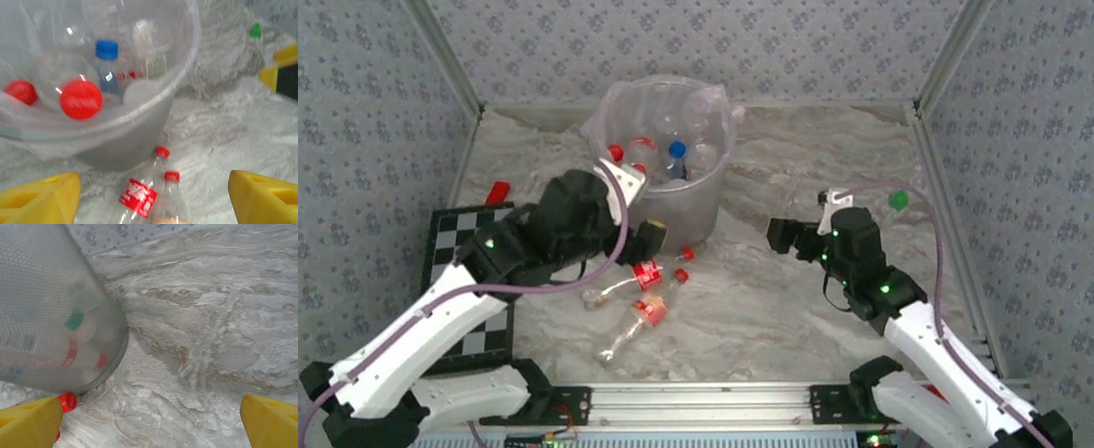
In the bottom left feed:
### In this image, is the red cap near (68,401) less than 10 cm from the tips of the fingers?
no

